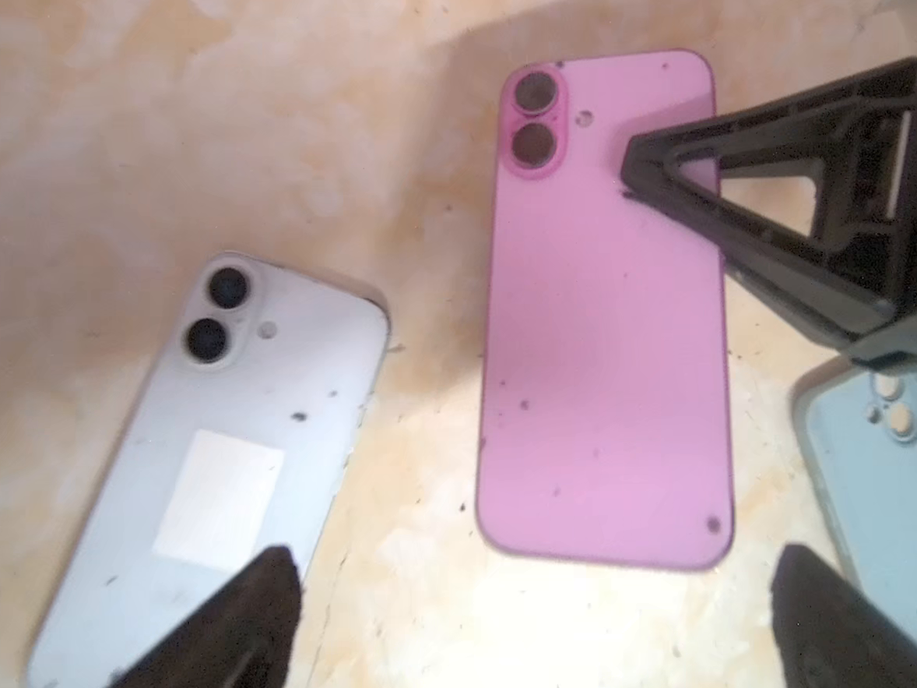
From the viewpoint of this photo, the pink phone is 14.6 centimetres away.
The real-world width of the sticker is close to 3.1 centimetres.
The longest measurement of the pink phone is around 14.3 centimetres.
The breadth of the pink phone is about 6.8 centimetres.
